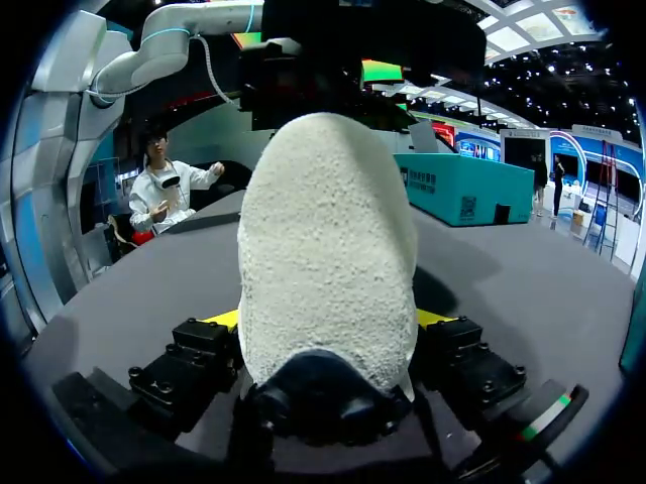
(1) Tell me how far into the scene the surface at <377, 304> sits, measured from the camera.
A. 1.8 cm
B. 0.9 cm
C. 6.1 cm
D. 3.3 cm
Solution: C.
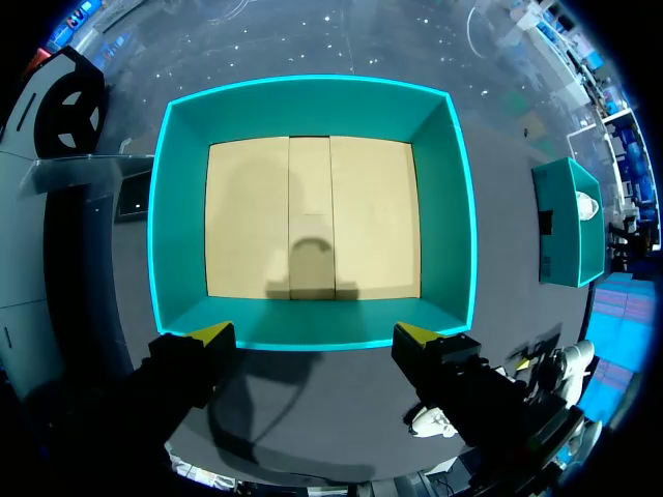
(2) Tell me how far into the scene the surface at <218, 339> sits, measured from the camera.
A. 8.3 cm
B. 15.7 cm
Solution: A.
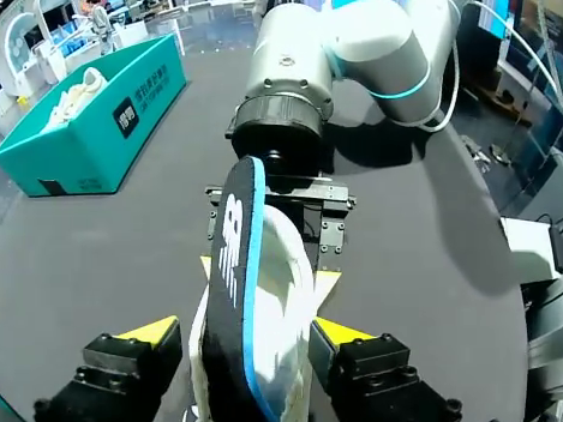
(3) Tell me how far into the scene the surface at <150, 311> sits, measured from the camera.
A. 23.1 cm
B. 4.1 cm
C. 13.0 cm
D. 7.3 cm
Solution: A.
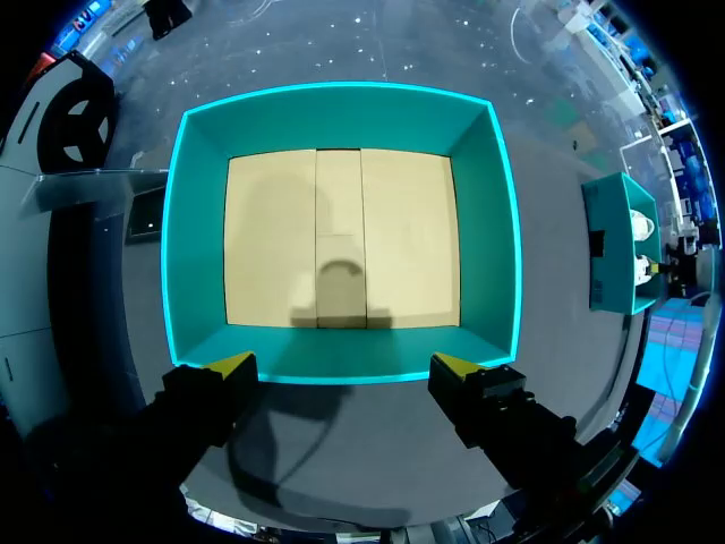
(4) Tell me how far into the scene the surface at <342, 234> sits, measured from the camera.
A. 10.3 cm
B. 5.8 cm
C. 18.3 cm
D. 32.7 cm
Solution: D.
